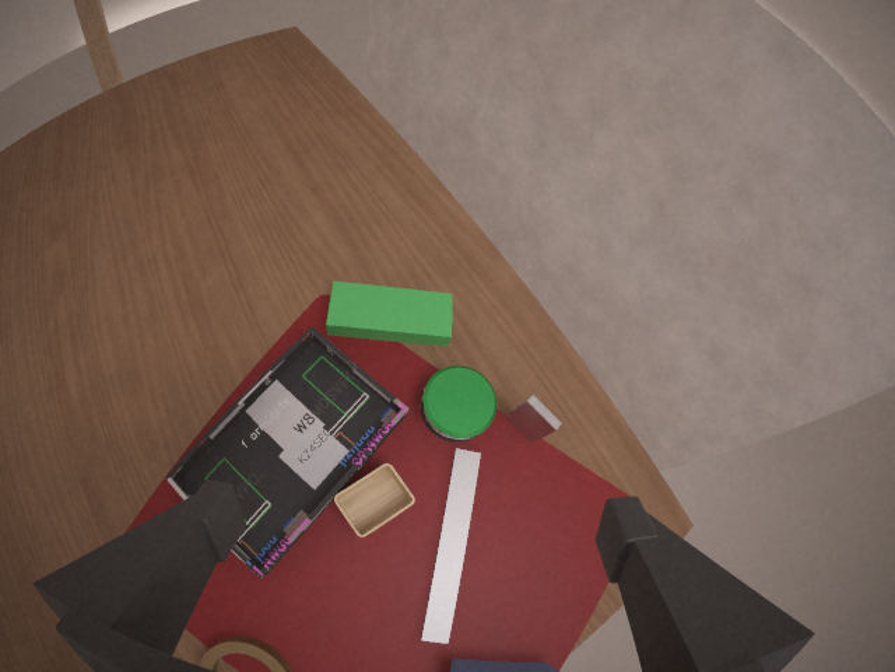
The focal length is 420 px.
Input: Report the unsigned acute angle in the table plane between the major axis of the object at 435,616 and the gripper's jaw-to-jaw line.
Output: Roughly 81°
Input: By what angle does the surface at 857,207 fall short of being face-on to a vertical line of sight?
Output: Roughly 90°
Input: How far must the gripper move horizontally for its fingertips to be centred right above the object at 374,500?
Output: Roughly 2.1 cm
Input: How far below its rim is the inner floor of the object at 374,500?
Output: Roughly 3.3 cm
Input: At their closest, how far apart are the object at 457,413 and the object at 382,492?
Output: Roughly 6.4 cm
